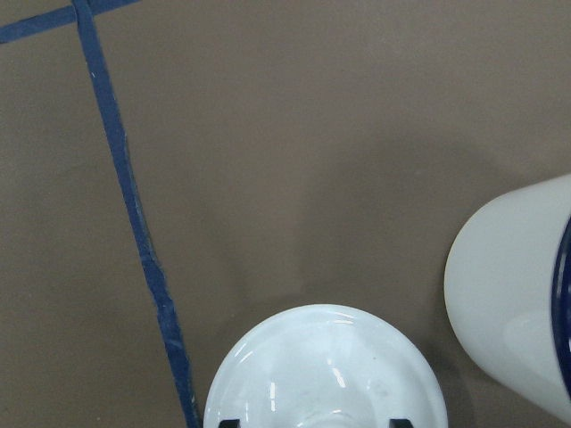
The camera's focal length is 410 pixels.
| the spot at pixel (446, 201) depth from viewpoint | 0.207 metres |
| the spot at pixel (112, 135) depth from viewpoint | 0.213 metres |
| distance camera to the spot at pixel (29, 111) | 0.215 metres |
| the spot at pixel (225, 311) depth | 0.204 metres |
| the spot at pixel (18, 270) camera range | 0.207 metres |
